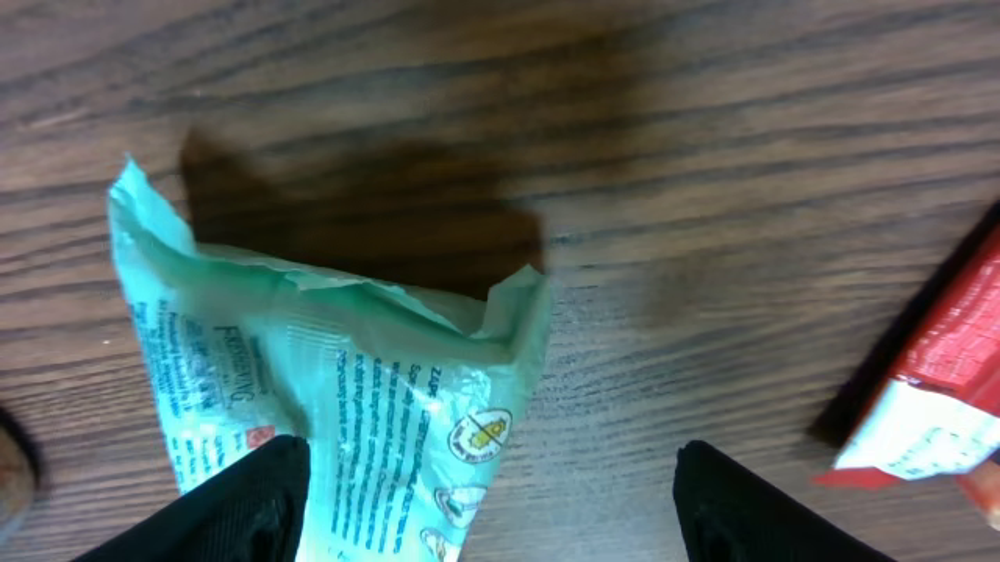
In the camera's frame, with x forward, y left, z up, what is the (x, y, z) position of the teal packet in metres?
(0.086, 0.018, -0.015)

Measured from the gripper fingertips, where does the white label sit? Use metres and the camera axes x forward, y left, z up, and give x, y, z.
(0.015, -0.095, 0.000)

